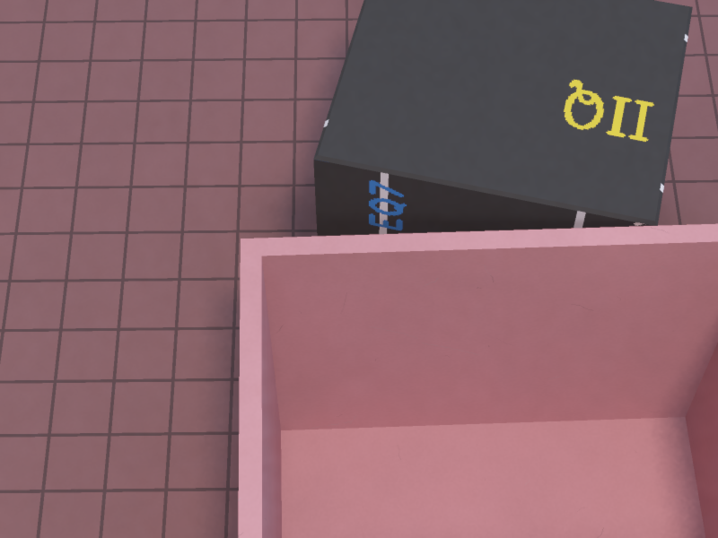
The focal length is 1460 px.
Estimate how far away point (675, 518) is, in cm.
36.9
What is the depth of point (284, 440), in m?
0.381
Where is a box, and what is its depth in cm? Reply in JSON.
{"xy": [501, 117], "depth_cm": 33.8}
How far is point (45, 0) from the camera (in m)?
0.465
